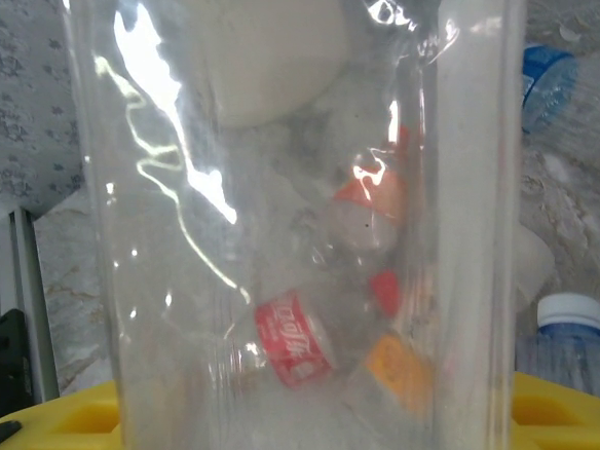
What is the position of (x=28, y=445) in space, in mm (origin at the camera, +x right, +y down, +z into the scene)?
(-39, 32, 59)

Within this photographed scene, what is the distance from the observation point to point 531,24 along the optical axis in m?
0.423

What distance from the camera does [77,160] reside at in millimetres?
609

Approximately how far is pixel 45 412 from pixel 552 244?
1.009 feet

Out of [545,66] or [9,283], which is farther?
[9,283]

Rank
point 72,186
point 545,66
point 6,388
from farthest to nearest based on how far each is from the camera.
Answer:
point 72,186 → point 6,388 → point 545,66

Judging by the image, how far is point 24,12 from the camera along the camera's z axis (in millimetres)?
486

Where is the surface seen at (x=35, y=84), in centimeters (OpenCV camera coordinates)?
(-34.6, -18.4, 53.0)

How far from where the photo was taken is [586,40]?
381 millimetres

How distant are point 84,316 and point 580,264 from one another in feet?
1.443

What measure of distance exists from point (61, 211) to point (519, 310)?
0.556m

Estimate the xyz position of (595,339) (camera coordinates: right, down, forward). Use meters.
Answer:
(0.154, 0.060, 0.203)

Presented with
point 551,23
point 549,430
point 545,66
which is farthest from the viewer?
point 551,23

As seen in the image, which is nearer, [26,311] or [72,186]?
[26,311]

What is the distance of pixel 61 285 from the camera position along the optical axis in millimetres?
455

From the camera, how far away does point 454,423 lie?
6.4 centimetres

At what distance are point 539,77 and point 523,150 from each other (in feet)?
0.203

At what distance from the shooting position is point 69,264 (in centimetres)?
47.1

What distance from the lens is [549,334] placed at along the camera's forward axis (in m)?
0.214

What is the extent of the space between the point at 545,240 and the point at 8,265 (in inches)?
23.16

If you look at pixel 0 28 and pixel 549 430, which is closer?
pixel 549 430

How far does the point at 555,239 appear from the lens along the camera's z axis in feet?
0.918

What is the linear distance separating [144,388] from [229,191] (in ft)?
0.184
